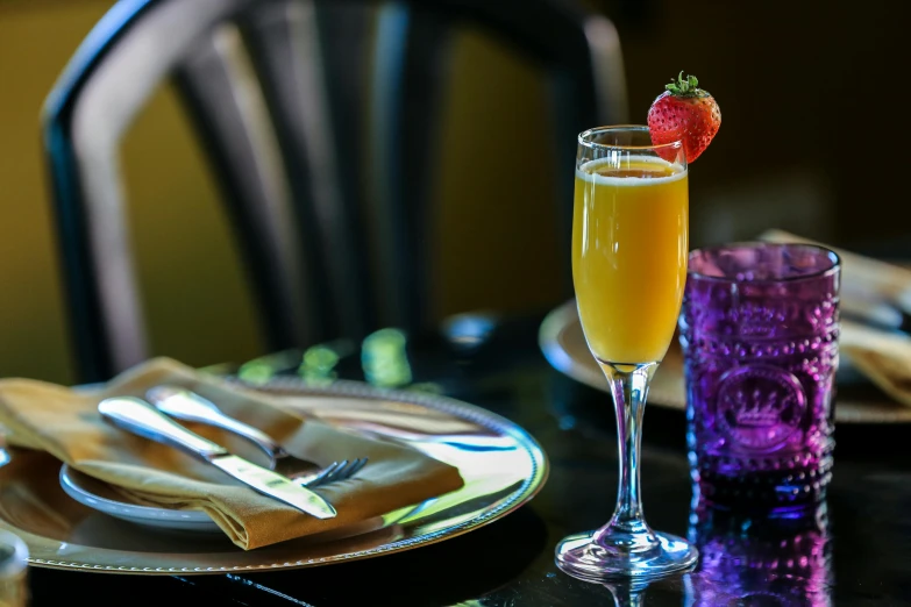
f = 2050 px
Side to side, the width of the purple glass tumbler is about 7.6 cm.
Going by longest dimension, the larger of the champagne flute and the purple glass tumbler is the champagne flute.
